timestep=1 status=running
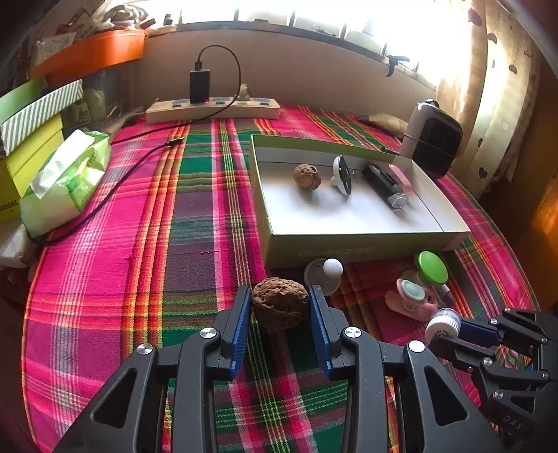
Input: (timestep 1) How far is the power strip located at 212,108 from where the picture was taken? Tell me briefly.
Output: 317 mm, roughly.
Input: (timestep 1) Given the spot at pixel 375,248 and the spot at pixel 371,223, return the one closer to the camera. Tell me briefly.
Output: The spot at pixel 375,248 is nearer.
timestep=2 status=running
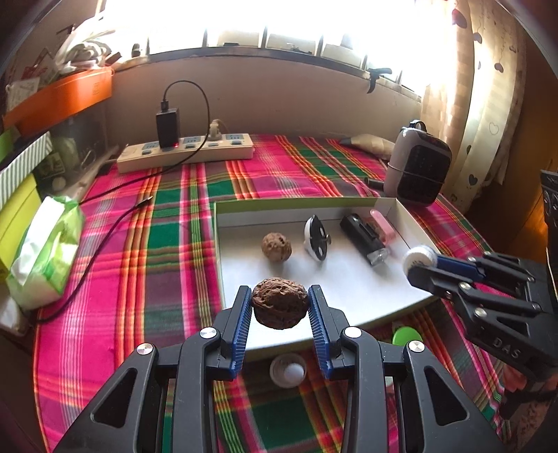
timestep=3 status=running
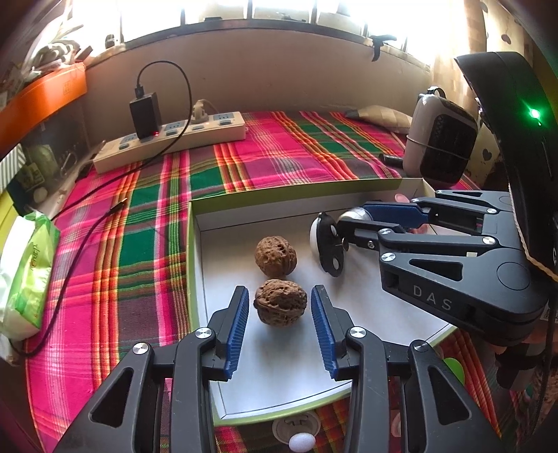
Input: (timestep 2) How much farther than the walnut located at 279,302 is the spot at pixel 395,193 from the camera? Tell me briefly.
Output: by 207 mm
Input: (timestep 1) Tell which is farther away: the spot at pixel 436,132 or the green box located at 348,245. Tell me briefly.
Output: My answer is the spot at pixel 436,132.
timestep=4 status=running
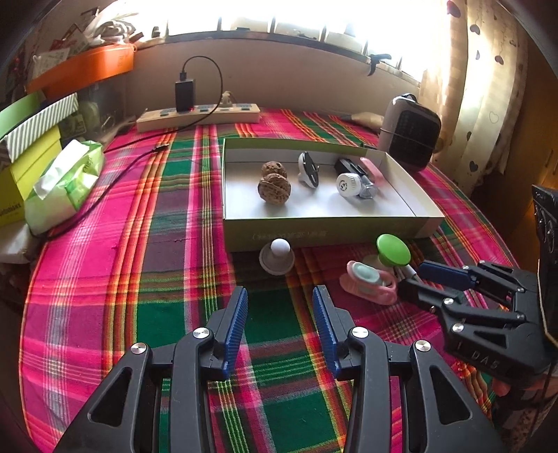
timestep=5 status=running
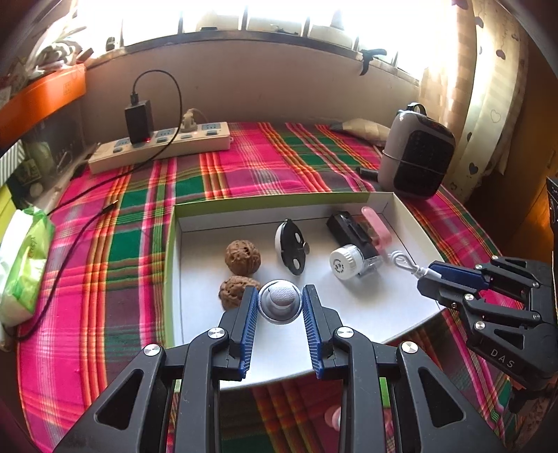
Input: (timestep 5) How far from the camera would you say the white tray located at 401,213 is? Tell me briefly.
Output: The depth is 218 mm.
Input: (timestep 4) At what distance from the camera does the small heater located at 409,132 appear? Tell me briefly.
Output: Approximately 290 mm.
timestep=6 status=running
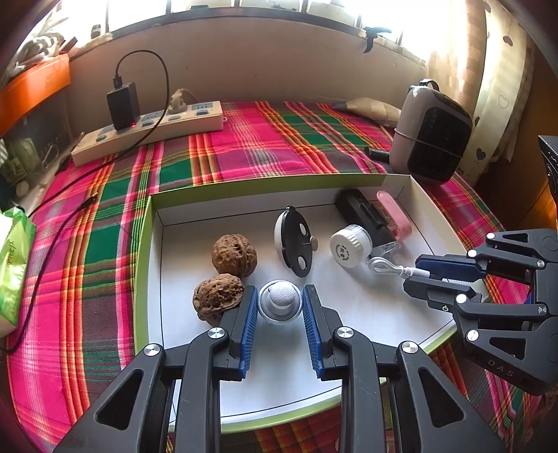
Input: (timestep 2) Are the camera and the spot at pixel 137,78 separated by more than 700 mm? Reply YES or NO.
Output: NO
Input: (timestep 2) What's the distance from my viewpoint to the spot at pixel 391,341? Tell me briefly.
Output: Roughly 159 mm from the viewpoint.
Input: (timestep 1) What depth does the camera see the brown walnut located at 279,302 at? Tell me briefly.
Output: Estimated at 103 mm.
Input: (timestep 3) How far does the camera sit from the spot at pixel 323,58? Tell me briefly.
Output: Approximately 348 mm.
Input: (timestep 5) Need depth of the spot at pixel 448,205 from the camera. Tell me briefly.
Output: 318 mm or so.
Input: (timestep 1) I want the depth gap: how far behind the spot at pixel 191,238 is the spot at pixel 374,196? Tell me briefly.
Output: Around 77 mm, I think.
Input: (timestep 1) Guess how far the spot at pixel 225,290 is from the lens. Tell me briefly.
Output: I'd estimate 134 mm.
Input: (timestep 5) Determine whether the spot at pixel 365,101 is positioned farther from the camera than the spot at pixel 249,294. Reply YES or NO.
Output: YES
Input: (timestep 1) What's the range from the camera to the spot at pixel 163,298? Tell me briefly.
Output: I'd estimate 121 mm.
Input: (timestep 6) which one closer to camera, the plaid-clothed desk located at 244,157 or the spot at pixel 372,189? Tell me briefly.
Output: That would be the spot at pixel 372,189.
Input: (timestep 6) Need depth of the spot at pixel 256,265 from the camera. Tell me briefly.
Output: 145 mm, roughly.
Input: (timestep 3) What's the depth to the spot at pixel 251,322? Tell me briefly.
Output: 129 mm from the camera.
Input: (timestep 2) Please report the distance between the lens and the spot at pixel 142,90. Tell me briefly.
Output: About 328 mm from the camera.
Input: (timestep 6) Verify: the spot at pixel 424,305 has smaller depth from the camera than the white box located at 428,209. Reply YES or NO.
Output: YES
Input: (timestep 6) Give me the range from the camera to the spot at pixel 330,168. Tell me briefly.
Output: Somewhere near 235 mm.
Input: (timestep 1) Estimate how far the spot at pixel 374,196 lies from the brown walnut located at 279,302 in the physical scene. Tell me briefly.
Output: Roughly 189 mm.
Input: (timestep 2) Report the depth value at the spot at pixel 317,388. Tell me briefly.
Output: It's roughly 128 mm from the lens.
